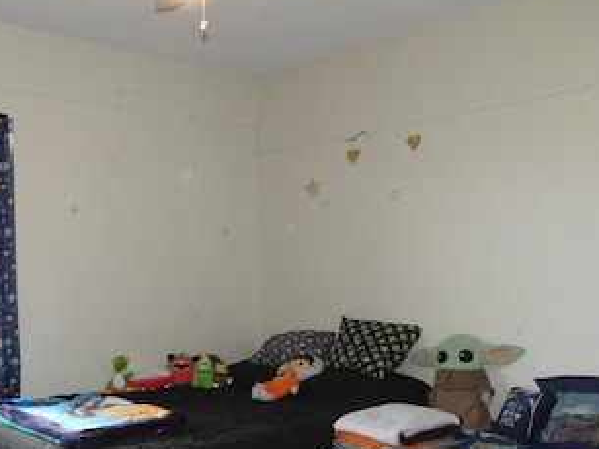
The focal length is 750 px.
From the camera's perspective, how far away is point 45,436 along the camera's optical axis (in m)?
2.85

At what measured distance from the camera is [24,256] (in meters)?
3.76

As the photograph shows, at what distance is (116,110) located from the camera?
4.25m

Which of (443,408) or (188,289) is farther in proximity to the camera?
(188,289)

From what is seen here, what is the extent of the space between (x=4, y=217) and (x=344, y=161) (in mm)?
1922

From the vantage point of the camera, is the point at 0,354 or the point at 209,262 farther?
the point at 209,262

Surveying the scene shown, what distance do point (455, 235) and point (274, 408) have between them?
1.30 metres

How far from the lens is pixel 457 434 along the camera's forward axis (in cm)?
334

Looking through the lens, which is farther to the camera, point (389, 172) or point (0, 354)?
point (389, 172)

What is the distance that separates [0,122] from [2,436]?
1563 millimetres

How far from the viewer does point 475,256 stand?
12.7ft

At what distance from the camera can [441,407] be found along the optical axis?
3610mm

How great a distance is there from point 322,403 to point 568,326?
1161 millimetres

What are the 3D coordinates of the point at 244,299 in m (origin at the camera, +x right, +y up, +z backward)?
(-0.36, -0.49, -4.88)

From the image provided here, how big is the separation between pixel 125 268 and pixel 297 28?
1.58 m

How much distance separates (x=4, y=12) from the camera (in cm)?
363

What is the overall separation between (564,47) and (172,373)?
2.49m

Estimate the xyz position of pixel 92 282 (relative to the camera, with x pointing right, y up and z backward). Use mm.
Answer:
(-1136, -314, -4044)

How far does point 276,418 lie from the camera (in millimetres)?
3233

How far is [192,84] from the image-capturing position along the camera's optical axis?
4.65 metres

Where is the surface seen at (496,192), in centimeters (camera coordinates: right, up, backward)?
(94, 14, -382)
